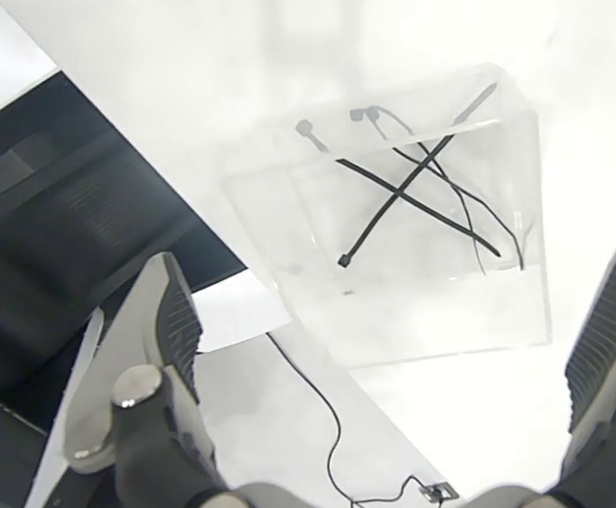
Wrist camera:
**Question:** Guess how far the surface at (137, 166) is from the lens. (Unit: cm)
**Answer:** 61 cm from the camera.

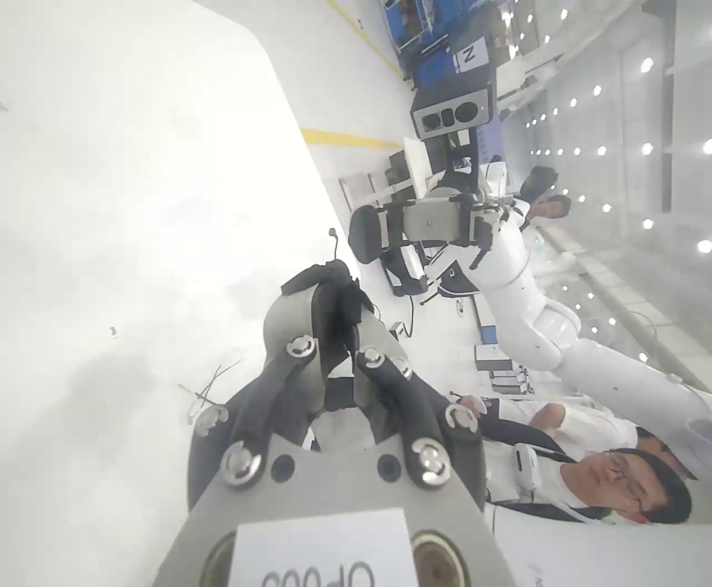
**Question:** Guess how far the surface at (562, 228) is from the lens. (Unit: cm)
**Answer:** 510 cm from the camera.

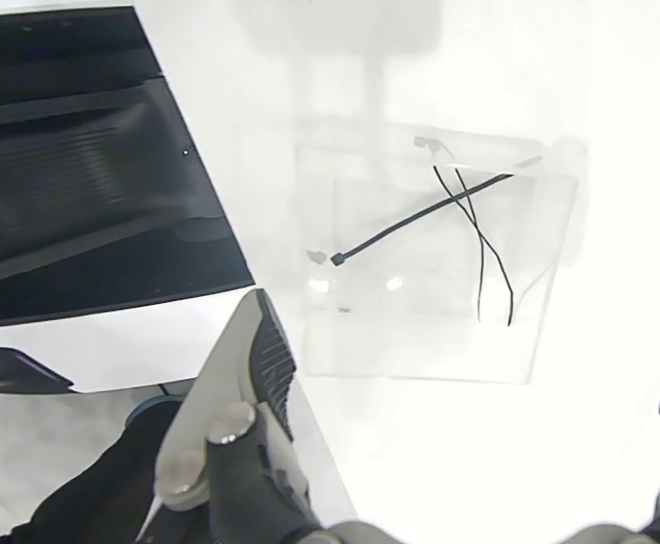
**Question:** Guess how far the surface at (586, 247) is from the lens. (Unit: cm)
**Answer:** 18 cm from the camera.

